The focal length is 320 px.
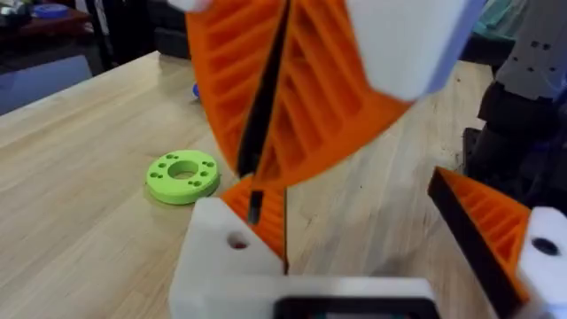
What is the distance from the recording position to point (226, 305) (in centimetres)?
9.9

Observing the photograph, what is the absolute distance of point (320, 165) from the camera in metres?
0.11

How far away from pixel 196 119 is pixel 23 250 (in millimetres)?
297

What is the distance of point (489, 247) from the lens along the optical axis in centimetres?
14.7

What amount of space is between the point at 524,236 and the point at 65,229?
401mm

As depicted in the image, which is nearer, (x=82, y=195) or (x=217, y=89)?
(x=217, y=89)

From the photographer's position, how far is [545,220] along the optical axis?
0.16m

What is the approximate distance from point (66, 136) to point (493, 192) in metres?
0.54

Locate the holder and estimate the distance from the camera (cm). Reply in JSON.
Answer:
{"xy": [181, 187], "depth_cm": 38.1}

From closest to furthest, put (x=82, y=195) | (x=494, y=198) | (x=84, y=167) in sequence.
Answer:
(x=494, y=198), (x=82, y=195), (x=84, y=167)

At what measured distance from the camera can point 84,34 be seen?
294.0cm

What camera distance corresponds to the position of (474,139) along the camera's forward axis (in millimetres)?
502

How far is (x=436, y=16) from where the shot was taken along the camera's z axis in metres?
0.07

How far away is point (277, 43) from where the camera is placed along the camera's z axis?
11.1cm

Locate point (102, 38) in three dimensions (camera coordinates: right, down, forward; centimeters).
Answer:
(-123.0, -85.4, 221.9)

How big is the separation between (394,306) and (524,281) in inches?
3.12

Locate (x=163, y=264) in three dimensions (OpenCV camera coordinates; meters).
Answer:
(-0.117, 0.102, 0.322)

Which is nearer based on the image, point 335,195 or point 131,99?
point 335,195
